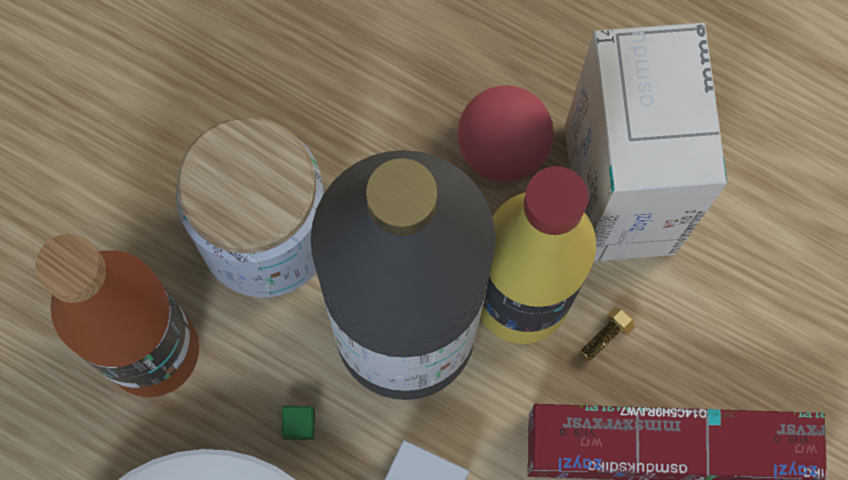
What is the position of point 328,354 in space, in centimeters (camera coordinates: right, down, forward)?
(-6.0, 7.2, 92.0)

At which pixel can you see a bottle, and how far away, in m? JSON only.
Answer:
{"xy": [539, 257], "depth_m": 0.757}

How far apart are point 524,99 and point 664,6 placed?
5.59 inches

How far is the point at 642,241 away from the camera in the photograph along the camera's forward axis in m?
0.89

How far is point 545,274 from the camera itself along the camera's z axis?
0.77m

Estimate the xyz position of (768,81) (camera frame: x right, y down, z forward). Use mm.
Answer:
(227, -104, 967)

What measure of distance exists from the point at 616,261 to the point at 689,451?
0.453 ft

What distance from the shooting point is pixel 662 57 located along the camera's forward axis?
0.80 meters

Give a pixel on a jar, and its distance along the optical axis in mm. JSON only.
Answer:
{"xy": [251, 205], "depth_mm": 818}

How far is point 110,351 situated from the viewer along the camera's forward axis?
772 millimetres

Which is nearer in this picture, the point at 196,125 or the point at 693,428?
the point at 693,428

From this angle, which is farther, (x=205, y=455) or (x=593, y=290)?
(x=593, y=290)

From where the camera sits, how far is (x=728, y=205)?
0.95 m

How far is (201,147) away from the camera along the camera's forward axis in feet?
2.71

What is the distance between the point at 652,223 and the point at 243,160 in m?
0.24

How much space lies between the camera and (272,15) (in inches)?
38.42

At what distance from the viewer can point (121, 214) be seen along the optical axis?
3.088 feet

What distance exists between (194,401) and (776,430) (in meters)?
0.35
